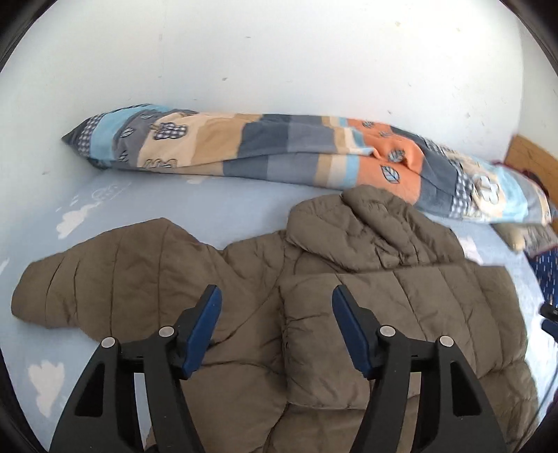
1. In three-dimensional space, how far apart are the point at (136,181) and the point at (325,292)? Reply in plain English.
Between the point at (136,181) and the point at (325,292), the distance is 22.7 inches.
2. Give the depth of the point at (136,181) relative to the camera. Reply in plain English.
In camera coordinates, the point at (136,181) has a depth of 19.6 inches.
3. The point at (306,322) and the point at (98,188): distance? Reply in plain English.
The direct distance between the point at (306,322) and the point at (98,188) works out to 26.1 inches.
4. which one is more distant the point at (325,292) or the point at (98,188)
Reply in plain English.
Given the point at (325,292) and the point at (98,188), the farther one from the lens is the point at (98,188).
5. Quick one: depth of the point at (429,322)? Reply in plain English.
The depth of the point at (429,322) is 6.6 inches.
